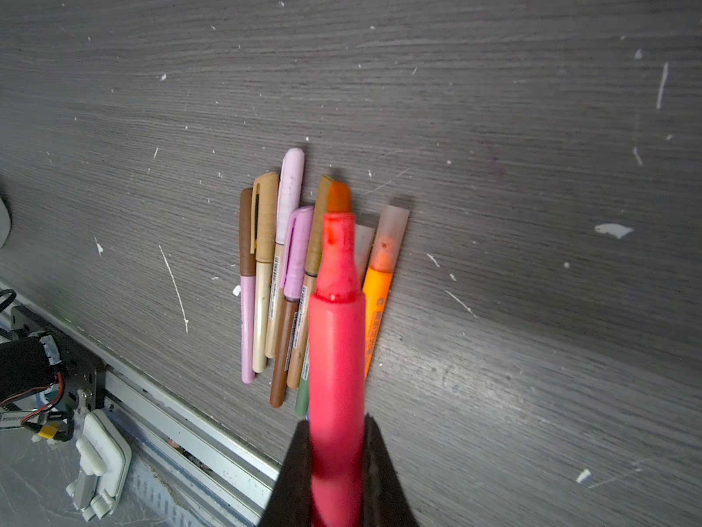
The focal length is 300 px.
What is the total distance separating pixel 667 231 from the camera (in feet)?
0.440

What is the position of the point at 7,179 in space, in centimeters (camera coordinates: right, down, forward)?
(-45.2, -10.4, 36.4)

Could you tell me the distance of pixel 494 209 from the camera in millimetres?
158

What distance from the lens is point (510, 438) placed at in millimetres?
165

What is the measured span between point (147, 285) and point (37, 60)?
27.9 centimetres

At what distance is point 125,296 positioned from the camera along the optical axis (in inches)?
11.33

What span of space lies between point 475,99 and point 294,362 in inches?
7.25

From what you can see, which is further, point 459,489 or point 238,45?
point 238,45

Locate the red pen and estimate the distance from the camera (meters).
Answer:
[337, 356], 0.070 meters

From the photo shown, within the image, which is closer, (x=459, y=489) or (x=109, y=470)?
(x=459, y=489)

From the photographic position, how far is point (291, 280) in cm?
19.5

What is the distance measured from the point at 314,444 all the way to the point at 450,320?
11.7 cm

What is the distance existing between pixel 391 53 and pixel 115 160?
0.271 m

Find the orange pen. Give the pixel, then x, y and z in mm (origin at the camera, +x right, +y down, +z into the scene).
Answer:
(377, 301), at (15, 21, 174)

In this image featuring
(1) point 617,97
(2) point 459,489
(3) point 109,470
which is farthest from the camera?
(3) point 109,470

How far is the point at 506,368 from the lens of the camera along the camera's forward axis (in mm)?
162

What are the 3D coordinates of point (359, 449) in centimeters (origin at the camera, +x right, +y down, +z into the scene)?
(0.2, 4.5, 7.6)

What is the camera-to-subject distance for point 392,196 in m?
0.177

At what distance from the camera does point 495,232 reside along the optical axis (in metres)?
0.158
